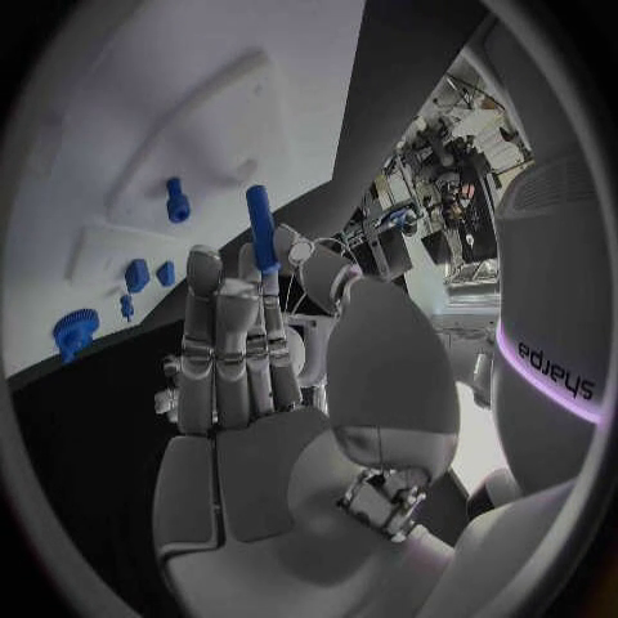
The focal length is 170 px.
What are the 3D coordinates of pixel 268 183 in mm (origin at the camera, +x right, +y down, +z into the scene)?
(-32, -91, 140)

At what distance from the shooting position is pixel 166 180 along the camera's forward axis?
70 millimetres

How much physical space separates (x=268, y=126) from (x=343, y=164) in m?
0.12

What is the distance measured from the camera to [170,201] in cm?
7.2

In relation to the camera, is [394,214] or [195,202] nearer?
[195,202]

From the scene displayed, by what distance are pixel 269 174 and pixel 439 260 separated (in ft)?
11.48

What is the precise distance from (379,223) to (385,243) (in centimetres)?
13.7

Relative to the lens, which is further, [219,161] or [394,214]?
[394,214]

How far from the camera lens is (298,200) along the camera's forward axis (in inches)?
8.42

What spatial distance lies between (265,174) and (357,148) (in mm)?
105

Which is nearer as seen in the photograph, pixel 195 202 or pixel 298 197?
pixel 195 202

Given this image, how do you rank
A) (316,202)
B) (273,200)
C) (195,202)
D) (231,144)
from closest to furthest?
(231,144) < (195,202) < (273,200) < (316,202)

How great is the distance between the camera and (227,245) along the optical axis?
22.2 cm

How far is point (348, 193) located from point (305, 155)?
0.570 ft

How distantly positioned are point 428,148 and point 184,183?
2.70 meters

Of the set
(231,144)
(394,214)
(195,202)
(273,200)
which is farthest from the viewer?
(394,214)

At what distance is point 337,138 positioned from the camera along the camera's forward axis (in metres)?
0.12

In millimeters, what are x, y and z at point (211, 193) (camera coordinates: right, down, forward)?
(-69, -69, 108)

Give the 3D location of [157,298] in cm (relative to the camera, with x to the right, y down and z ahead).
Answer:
(-23.5, -1.3, 21.8)

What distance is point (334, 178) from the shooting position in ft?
0.65

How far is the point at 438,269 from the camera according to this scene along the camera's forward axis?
297.7 centimetres

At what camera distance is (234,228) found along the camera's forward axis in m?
0.19

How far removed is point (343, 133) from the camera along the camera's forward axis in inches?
4.77
